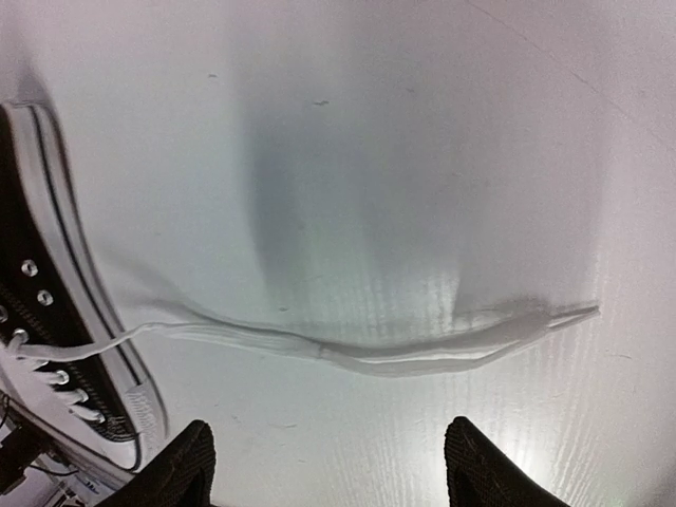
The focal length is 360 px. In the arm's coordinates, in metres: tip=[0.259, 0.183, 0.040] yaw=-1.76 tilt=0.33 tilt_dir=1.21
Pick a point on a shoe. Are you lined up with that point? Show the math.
Shoe: at (55, 305)
Where the gripper would land: (374, 343)
Gap right in the image ≈ -0.155 m
Gap up in the image ≈ 0.002 m
Image right, in the arm's axes = (cos(yaw), sin(yaw)) = (cos(-1.76), sin(-1.76)) = (-0.188, -0.982)
Image up, in the arm's axes = (-sin(yaw), cos(yaw)) = (0.982, -0.188)
Move = gap right × image right + gap up × image up = -0.155 × (-0.188, -0.982) + 0.002 × (0.982, -0.188) = (0.031, 0.152) m
Target = tip + move = (0.259, 0.183) + (0.031, 0.152) = (0.290, 0.335) m
Distance to move = √(0.031² + 0.152²) = 0.155 m
Lined up (within 0.02 m)? 0.155 ≥ 0.02, so no
